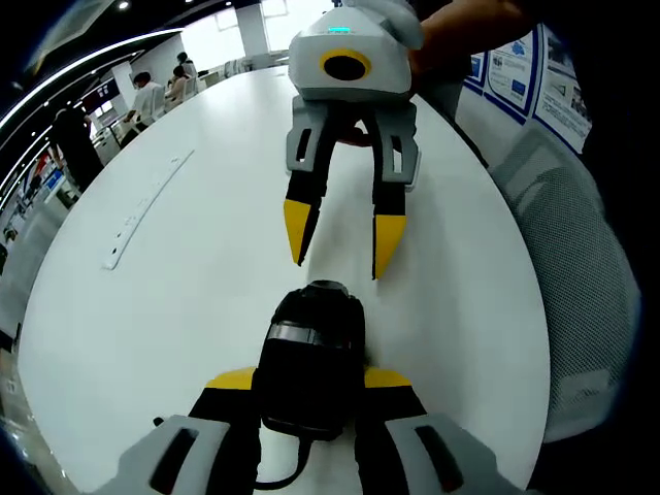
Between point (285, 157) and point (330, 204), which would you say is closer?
point (330, 204)

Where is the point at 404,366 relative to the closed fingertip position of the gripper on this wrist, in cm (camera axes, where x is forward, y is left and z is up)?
(3.2, -6.4, -2.4)

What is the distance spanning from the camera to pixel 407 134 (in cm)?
12.5

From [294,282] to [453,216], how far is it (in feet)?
0.66

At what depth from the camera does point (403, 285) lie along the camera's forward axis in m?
0.18

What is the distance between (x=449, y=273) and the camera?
0.19 m

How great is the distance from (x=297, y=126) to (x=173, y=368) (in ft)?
0.76

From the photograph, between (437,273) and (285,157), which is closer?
(437,273)

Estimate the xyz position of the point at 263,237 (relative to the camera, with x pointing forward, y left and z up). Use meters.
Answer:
(0.223, 0.057, 0.024)

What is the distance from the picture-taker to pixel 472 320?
15.9 cm

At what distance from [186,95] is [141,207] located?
3982 mm

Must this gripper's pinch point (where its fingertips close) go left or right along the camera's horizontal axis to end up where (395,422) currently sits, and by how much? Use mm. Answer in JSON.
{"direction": "right", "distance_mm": 23}

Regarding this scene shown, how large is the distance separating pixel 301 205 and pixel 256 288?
3.46 inches

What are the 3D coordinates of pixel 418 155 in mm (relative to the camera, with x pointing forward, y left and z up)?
(129, -71, 74)

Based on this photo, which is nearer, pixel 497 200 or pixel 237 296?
pixel 237 296

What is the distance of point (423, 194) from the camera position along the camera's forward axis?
24.5 centimetres

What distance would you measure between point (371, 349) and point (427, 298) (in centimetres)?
6.8

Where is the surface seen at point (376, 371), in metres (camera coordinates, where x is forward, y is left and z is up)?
(0.094, -0.029, -0.054)

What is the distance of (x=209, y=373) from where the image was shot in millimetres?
152

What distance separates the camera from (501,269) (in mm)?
181

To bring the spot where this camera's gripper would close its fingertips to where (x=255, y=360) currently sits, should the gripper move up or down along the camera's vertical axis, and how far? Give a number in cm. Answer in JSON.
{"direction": "down", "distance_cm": 2.1}

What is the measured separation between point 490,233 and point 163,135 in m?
0.87

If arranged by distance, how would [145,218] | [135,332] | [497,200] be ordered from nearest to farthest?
[135,332] → [497,200] → [145,218]

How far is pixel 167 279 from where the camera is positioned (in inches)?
8.03

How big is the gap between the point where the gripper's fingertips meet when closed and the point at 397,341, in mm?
74

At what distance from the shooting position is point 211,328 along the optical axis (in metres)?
0.17

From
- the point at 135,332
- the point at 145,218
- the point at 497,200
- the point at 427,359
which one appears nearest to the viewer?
the point at 427,359
